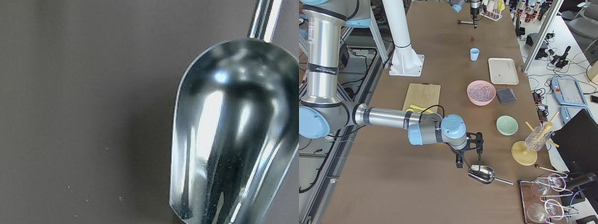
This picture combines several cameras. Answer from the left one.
Point (154,73) lies at roughly 15 in from the camera.
For the metal scoop at (240,148) versus point (100,5), the deeper object is point (100,5).
From the viewpoint of this photo, point (225,179) is 13 in away.
Taking depth into account, the metal scoop at (240,148) and point (206,168) are 1 in apart.
Relative to the camera, point (161,63) sits at a depth of 15 in.
